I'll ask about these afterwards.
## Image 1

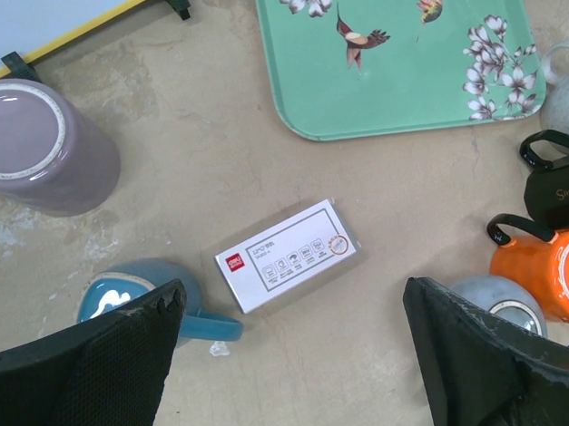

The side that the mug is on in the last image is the left.
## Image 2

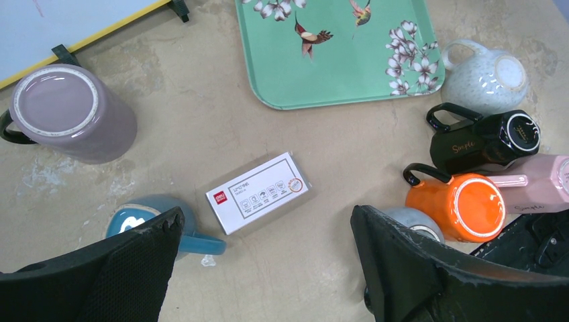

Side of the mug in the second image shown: left.
